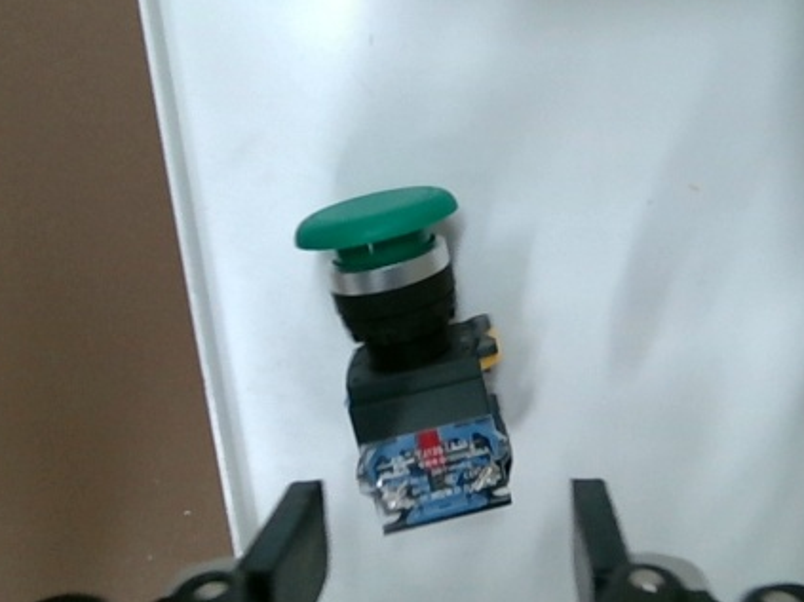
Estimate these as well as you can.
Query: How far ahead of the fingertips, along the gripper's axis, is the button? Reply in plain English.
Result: Ignoring sideways offset, the button is ahead of the fingertips along the tool axis by 69 millimetres.
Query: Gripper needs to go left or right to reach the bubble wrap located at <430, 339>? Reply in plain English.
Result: I can't find the bubble wrap in this picture.
